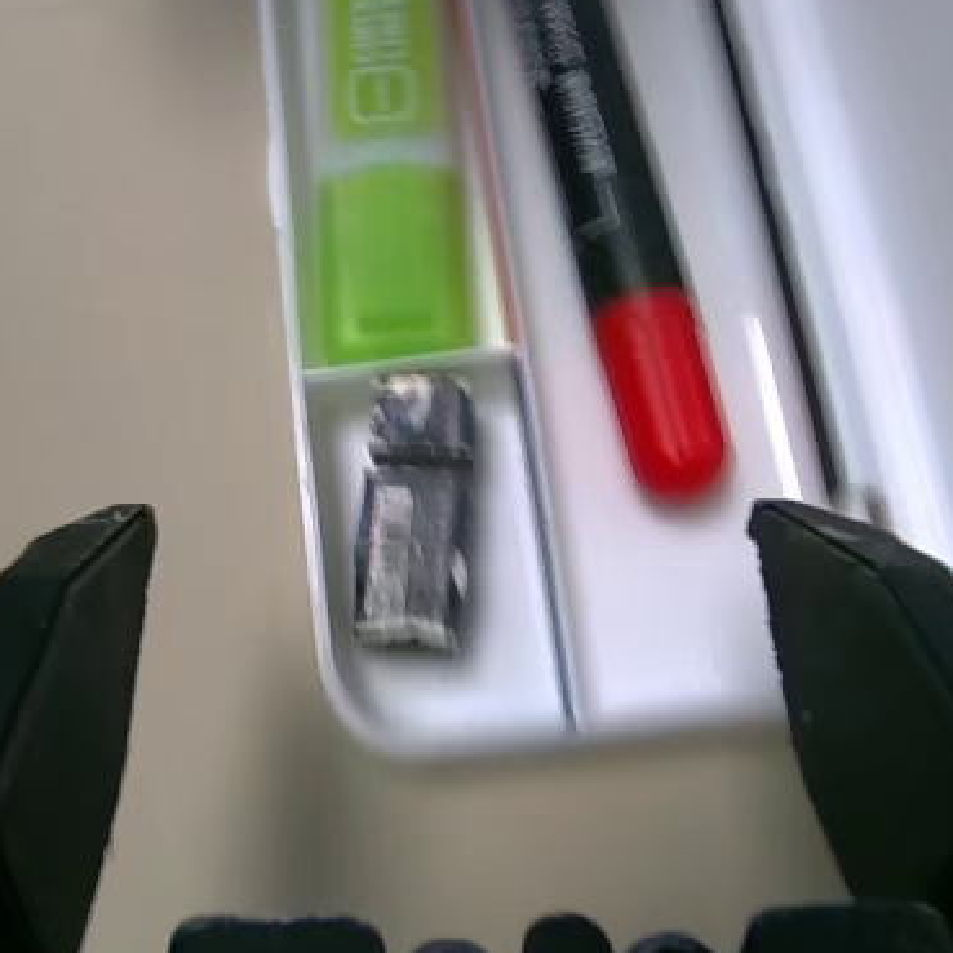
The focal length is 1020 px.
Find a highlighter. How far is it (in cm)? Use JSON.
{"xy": [393, 238], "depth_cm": 17.2}
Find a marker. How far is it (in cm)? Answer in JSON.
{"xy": [644, 321], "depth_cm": 16.4}
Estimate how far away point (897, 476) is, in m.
0.152
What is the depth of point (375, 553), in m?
0.157
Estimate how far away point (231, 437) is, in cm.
17.8
